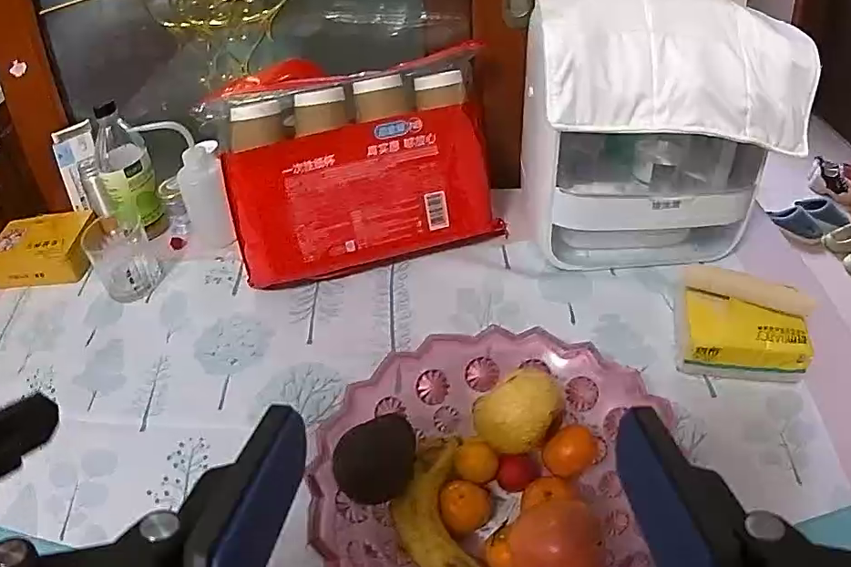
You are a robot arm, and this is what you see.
**Question:** If the gripper picked up the red apple, would it bring it closer to the camera or farther from the camera to place it at the yellow tissue pack?
**Answer:** farther

**Question:** Which way along the image's horizontal axis does the yellow box located at (35,251) need to go to meet the banana? Reply with left or right.
**Answer:** right

**Question:** Against the cloth located at (660,132), is the banana positioned right or left in this shot?
**Answer:** left

**Question:** To reach the yellow box located at (35,251), which way would the red apple need to slide across the image, right or left?
**Answer:** left

**Question:** Against the red apple, is the yellow tissue pack positioned right or left in this shot?
**Answer:** right

**Question:** With the banana as the fixed target, is the yellow pear moved down or up in the image?
**Answer:** down

